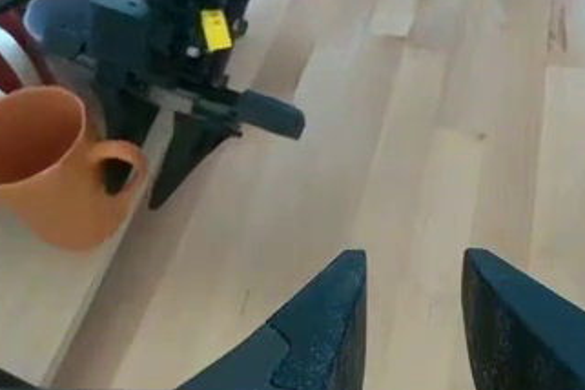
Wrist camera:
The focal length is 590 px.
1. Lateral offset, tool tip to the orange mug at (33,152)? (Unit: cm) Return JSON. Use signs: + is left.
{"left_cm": 24.6}
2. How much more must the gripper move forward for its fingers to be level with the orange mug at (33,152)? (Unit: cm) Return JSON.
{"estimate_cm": 30.8}
